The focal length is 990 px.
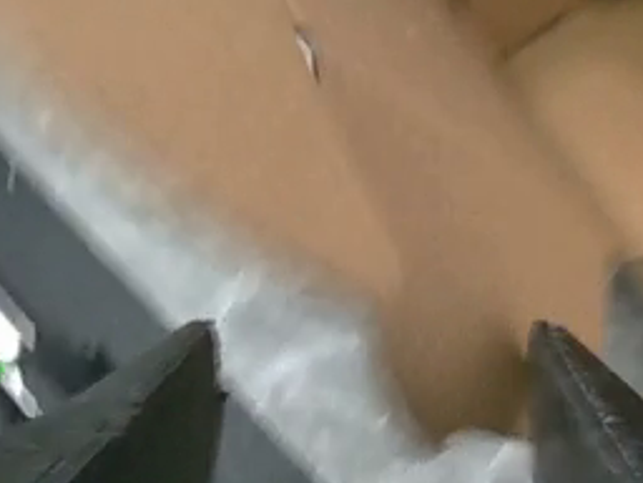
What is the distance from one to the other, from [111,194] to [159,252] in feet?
0.085

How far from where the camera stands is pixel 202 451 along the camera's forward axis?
13.1cm

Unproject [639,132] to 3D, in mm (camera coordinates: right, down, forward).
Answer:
(91, -31, 276)

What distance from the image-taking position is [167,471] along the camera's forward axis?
11.3 centimetres

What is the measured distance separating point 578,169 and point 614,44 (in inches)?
1.69

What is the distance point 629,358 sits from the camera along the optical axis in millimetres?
260

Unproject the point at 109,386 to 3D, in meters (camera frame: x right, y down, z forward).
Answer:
(-0.025, 0.017, 0.119)

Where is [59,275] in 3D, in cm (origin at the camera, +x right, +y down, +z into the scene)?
(-7.8, 1.0, 30.4)

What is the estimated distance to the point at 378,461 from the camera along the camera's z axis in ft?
0.868

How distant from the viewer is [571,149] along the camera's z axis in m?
0.278

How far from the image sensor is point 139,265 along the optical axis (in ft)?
0.982

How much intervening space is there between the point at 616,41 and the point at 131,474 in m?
0.231

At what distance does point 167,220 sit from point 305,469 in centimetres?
8.7

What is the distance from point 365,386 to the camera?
272mm

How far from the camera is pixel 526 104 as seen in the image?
11.29 inches

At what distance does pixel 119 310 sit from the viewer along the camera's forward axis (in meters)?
0.297
